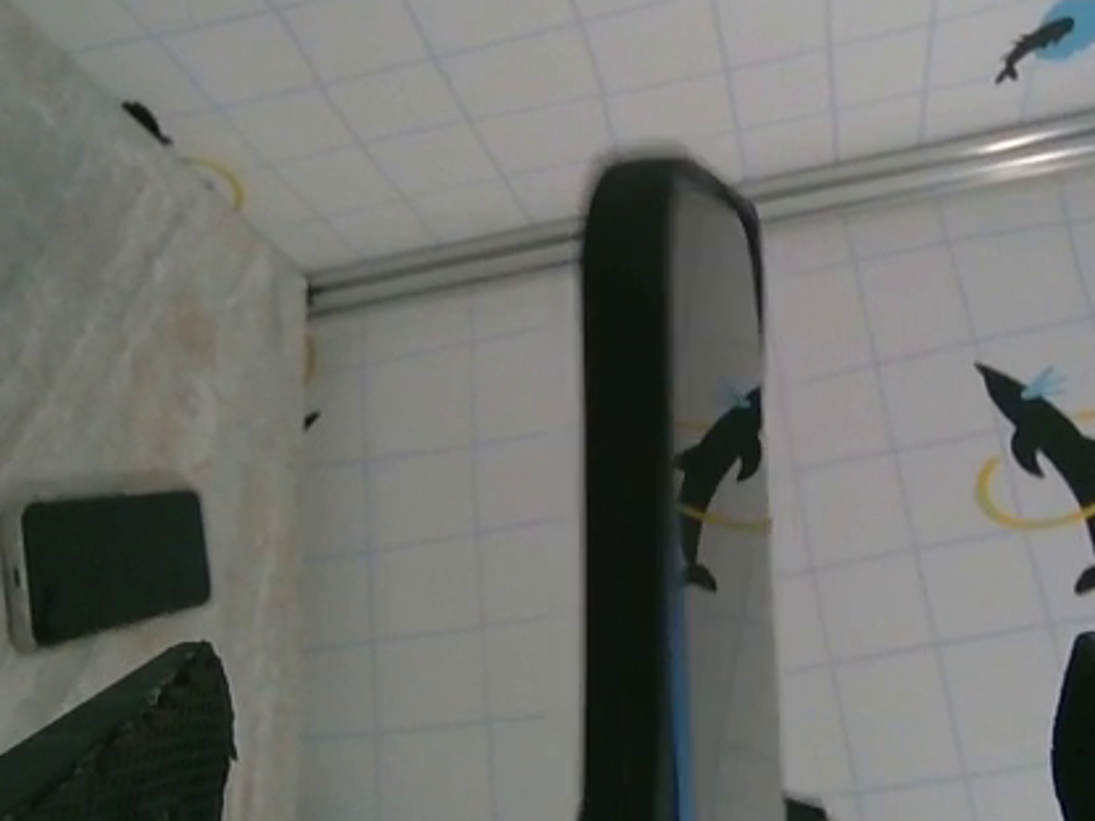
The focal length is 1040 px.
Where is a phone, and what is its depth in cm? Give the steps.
Location: (114, 559)
Edge pixels: (97, 494), (112, 628)
Size in pixels = √((112 - 97)² + (628 - 494)²) = 135 px
Real size ≈ 6.8 cm
Depth = focal length · real size / size in pixels = 1040 · 6.8 / 135 = 52.4 cm
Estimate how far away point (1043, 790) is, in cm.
66.9
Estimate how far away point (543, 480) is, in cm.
81.5
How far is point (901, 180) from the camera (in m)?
0.825
